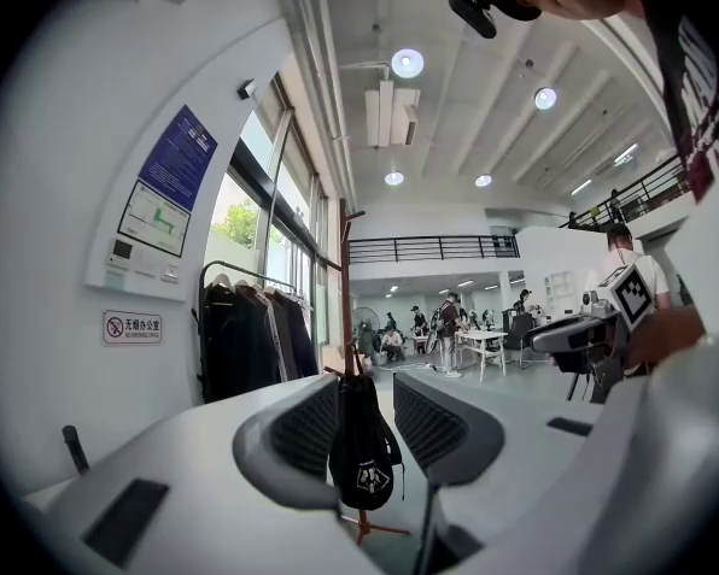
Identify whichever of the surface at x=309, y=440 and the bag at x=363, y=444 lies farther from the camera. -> bag at x=363, y=444
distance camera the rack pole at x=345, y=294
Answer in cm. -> 64.6
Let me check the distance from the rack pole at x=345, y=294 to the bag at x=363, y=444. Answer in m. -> 0.498
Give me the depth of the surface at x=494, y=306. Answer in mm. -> 5470
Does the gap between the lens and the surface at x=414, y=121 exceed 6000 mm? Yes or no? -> No.
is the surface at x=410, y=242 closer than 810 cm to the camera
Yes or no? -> Yes.
